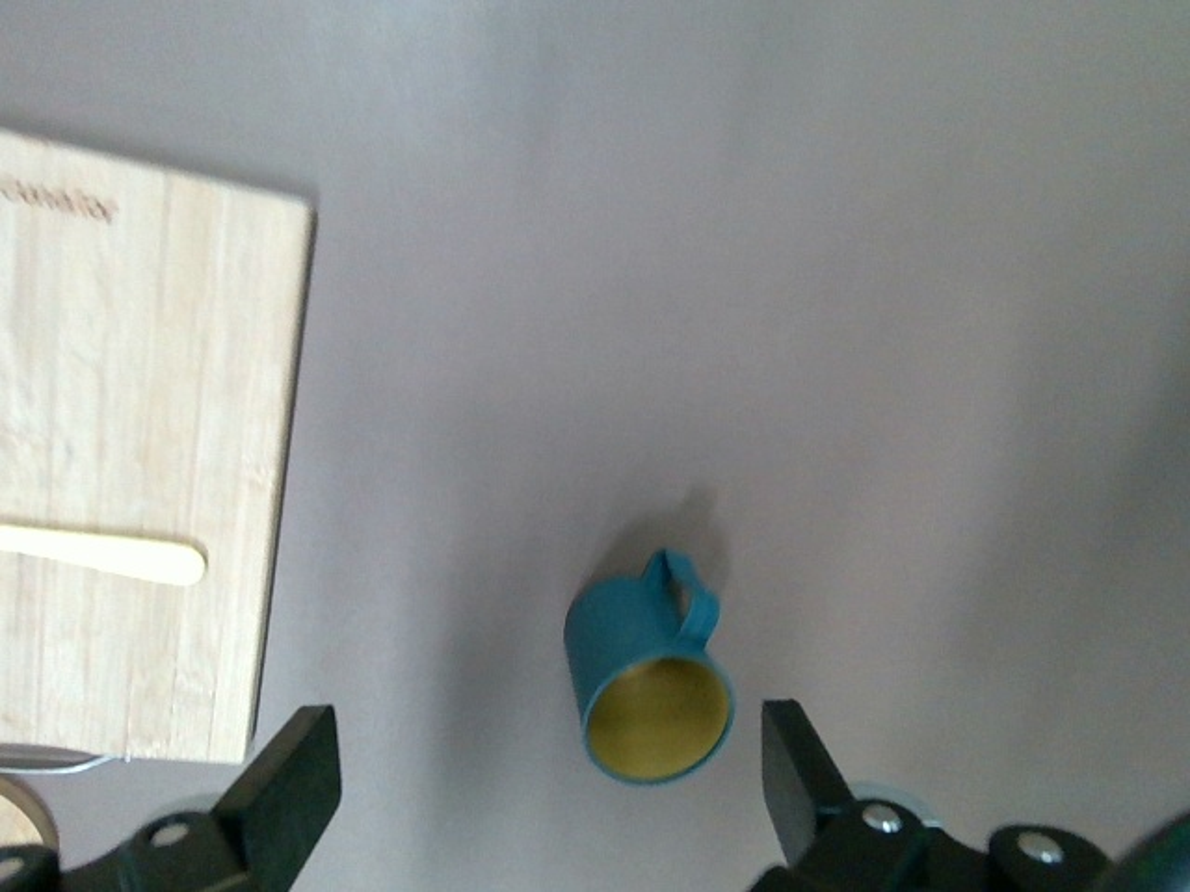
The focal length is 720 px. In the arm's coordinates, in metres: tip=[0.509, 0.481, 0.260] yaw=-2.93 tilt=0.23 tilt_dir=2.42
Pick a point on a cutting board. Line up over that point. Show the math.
Cutting board: at (155, 279)
Going straight down, the gripper lands at: (511, 420)
Gap right in the image ~ -0.166 m
Gap up in the image ~ 0.083 m
Image right, in the arm's axes = (cos(yaw), sin(yaw)) = (cos(-2.93), sin(-2.93)) = (-0.978, -0.210)
Image up, in the arm's axes = (-sin(yaw), cos(yaw)) = (0.210, -0.978)
Move = gap right * image right + gap up * image up = -0.166 * (-0.978, -0.210) + 0.083 * (0.210, -0.978) = (0.180, -0.046) m
Target = tip + move = (0.509, 0.481) + (0.180, -0.046) = (0.689, 0.435) m
Distance to move = sqrt(0.180**2 + (-0.046)**2) = 0.186 m
Lined up already (within 0.02 m)? 0.186 >= 0.02, so no
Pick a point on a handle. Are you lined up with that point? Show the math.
Handle: at (672, 567)
Going straight down, the gripper lands at: (511, 420)
Gap right in the image ~ 0.082 m
Gap up in the image ~ -0.074 m
Image right, in the arm's axes = (cos(yaw), sin(yaw)) = (cos(-2.93), sin(-2.93)) = (-0.978, -0.210)
Image up, in the arm's axes = (-sin(yaw), cos(yaw)) = (0.210, -0.978)
Move = gap right * image right + gap up * image up = 0.082 * (-0.978, -0.210) + (-0.074) * (0.210, -0.978) = (-0.096, 0.055) m
Target = tip + move = (0.509, 0.481) + (-0.096, 0.055) = (0.413, 0.536) m
Distance to move = sqrt((-0.096)**2 + 0.055**2) = 0.111 m
Lined up (within 0.02 m)? 0.111 >= 0.02, so no
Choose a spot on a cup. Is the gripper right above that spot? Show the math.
Cup: at (651, 729)
Going straight down, the gripper lands at: (511, 420)
Gap right in the image ~ 0.069 m
Gap up in the image ~ -0.165 m
Image right, in the arm's axes = (cos(yaw), sin(yaw)) = (cos(-2.93), sin(-2.93)) = (-0.978, -0.210)
Image up, in the arm's axes = (-sin(yaw), cos(yaw)) = (0.210, -0.978)
Move = gap right * image right + gap up * image up = 0.069 * (-0.978, -0.210) + (-0.165) * (0.210, -0.978) = (-0.102, 0.147) m
Target = tip + move = (0.509, 0.481) + (-0.102, 0.147) = (0.407, 0.628) m
Distance to move = sqrt((-0.102)**2 + 0.147**2) = 0.179 m
Lined up (within 0.02 m)? 0.179 >= 0.02, so no
